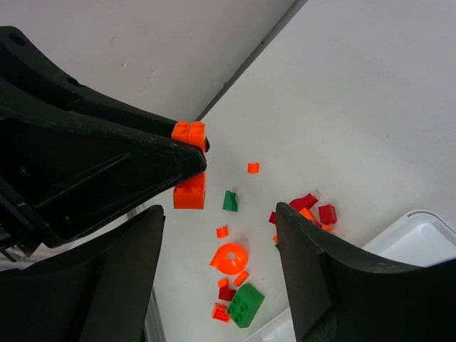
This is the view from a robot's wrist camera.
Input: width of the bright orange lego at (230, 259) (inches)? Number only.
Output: 1.8
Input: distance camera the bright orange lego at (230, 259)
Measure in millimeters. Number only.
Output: 408
